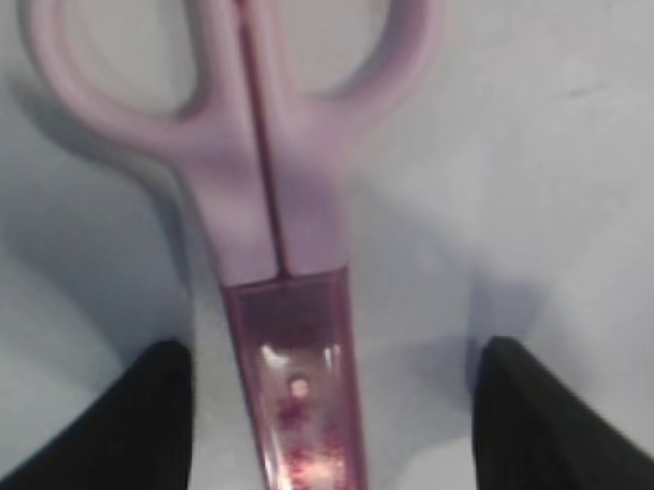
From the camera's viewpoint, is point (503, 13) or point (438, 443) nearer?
point (503, 13)

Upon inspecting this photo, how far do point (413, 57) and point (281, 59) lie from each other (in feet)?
0.059

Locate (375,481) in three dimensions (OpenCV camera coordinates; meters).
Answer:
(0.008, 0.038, 0.130)

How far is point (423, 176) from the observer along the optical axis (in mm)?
112

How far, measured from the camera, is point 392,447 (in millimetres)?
128

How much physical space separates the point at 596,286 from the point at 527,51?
38 mm

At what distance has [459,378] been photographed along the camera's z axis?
124mm

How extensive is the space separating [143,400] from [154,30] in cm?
4.8

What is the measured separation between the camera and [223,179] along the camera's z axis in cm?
10.9

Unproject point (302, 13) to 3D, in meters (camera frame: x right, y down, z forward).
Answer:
(-0.003, -0.031, 0.103)

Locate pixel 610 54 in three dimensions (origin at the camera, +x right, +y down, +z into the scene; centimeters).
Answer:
(3.9, -2.6, 10.8)

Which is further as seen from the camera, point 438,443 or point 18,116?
point 438,443

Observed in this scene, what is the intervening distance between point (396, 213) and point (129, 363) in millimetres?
46

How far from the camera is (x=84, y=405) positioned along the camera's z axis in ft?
0.396

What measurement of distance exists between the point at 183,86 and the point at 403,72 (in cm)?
3.0

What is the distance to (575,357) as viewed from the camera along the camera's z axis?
12.5 cm

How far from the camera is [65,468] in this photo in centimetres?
8.4

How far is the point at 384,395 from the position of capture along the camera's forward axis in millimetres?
124

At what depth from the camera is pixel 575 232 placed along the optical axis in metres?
0.117

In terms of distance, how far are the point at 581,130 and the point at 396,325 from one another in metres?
0.040
